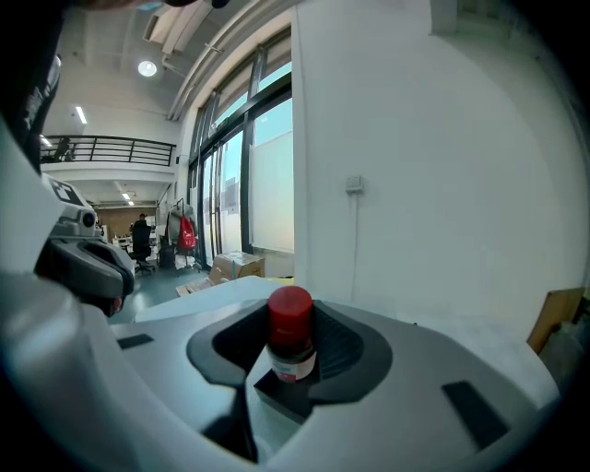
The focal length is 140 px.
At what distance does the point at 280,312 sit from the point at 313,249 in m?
0.741

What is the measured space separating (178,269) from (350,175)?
3239 mm

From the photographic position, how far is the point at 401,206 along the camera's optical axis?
0.536m

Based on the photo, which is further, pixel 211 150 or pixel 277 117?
pixel 211 150

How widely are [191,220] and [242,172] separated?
1.789m

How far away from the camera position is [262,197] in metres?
1.538

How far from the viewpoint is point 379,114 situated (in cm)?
51.7

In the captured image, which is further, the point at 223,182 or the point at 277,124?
the point at 223,182

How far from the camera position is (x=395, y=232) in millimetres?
563

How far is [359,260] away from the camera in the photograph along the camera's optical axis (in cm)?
67.2

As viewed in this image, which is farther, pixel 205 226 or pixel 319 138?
pixel 205 226

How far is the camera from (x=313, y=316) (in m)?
0.090

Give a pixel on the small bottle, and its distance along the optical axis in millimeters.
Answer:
[292, 342], 83 millimeters

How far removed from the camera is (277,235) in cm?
146.3

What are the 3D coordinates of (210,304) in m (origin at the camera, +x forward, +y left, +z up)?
(0.450, 0.315, -0.271)

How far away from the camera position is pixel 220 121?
1926 millimetres

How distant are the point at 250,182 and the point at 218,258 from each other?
971mm

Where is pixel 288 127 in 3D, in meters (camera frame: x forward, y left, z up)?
(1.265, 0.056, 1.125)
